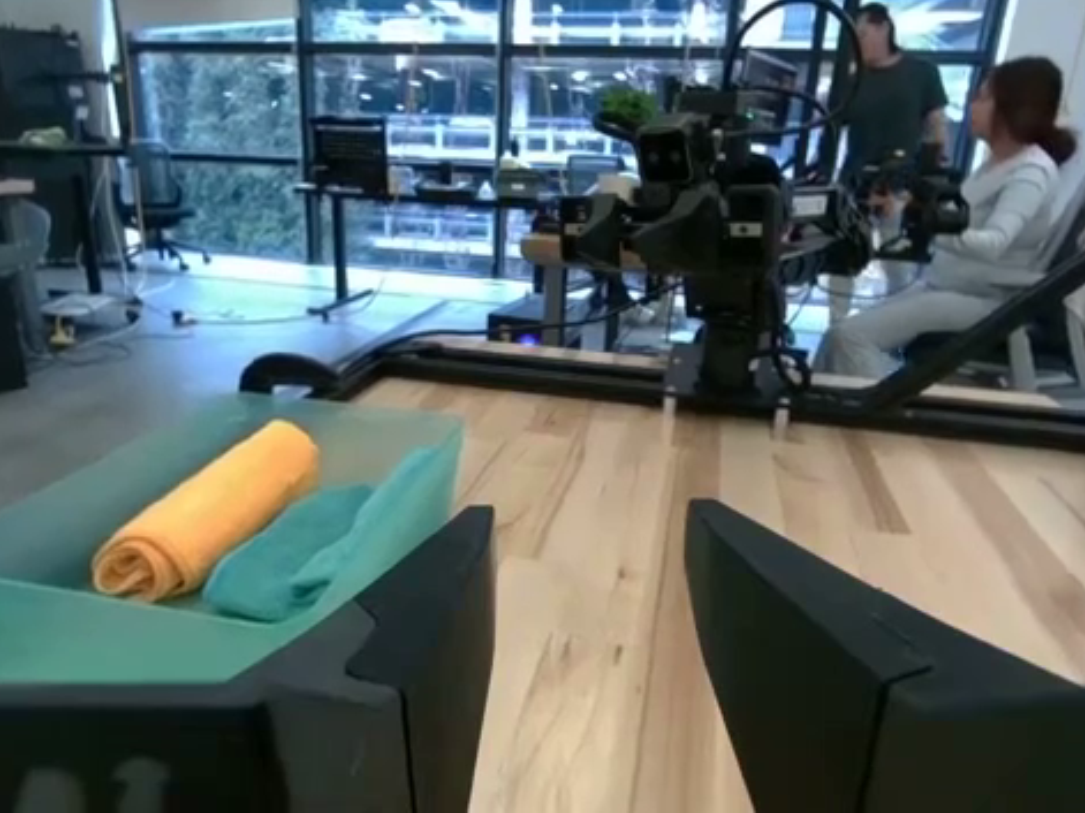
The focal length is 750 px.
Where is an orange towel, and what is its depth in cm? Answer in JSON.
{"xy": [155, 560], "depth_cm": 35.8}
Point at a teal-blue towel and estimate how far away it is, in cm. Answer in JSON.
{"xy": [252, 590], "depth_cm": 35.5}
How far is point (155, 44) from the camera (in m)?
3.600
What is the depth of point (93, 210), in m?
3.399
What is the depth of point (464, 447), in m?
0.562
